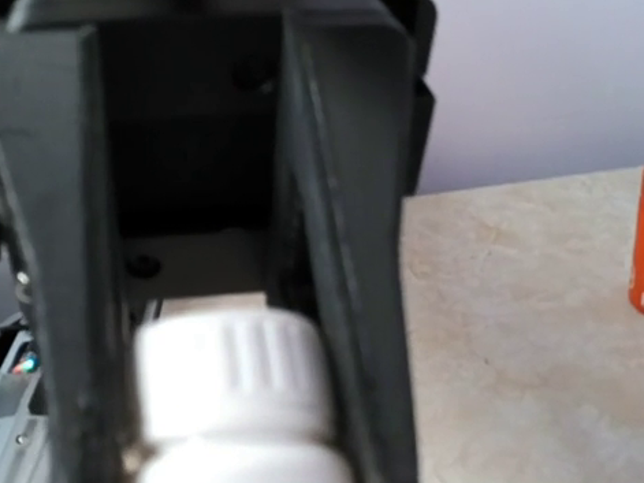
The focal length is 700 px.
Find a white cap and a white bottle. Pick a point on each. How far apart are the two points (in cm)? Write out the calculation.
White cap: pixel (220, 372), depth ≈ 8.2 cm
White bottle: pixel (241, 482), depth ≈ 7.4 cm
Offset in the image plane ≈ 1.1 cm
Depth offset = 8.2 − 7.4 = 0.8 cm
Straight-line distance = √(offset in the image plane² + depth offset²) = √(1.1² + 0.8²) = 1.4 cm
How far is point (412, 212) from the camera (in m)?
0.670
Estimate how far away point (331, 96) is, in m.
0.104
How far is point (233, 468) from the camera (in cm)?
7.5
